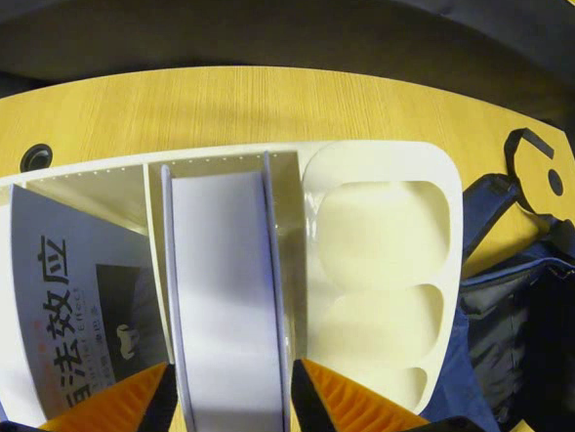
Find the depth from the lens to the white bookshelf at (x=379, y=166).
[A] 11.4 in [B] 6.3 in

[B] 6.3 in

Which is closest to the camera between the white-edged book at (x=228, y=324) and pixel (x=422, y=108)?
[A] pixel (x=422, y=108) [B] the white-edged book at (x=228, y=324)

[B] the white-edged book at (x=228, y=324)

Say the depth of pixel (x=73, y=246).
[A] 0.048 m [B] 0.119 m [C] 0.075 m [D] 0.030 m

[B] 0.119 m

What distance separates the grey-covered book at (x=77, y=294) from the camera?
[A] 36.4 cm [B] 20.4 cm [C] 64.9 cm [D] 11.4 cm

[D] 11.4 cm

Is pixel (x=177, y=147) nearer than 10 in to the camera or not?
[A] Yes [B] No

[B] No

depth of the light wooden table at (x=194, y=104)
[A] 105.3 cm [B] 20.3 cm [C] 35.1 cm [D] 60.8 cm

[C] 35.1 cm

